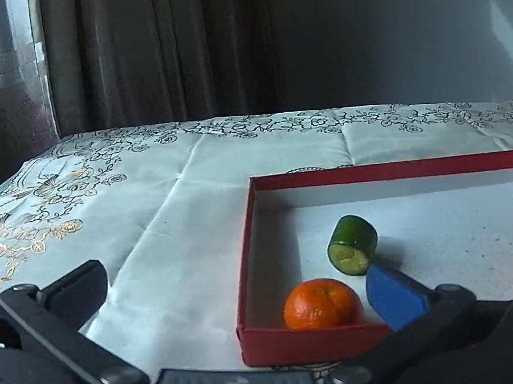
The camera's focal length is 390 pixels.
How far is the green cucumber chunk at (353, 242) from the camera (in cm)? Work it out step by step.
Actual span ≈ 4.0 cm
Edge pixels: (342, 272), (363, 218)
Span in the image = √((363 − 342)² + (272 − 218)²) = 58 px
Distance from the camera = focal length × actual span / span in the image = 390 × 4.0 / 58 = 26.9 cm
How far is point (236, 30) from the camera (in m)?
1.197
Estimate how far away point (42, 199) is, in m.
0.447
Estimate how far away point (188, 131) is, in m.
0.627
